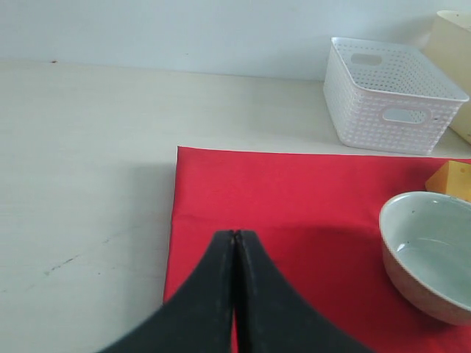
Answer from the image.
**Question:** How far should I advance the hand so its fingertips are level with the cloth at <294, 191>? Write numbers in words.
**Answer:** twenty-five centimetres

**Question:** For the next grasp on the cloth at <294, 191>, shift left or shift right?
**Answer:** right

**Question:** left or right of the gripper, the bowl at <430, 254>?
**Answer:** right

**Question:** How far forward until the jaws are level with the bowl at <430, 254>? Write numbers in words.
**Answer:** eighteen centimetres

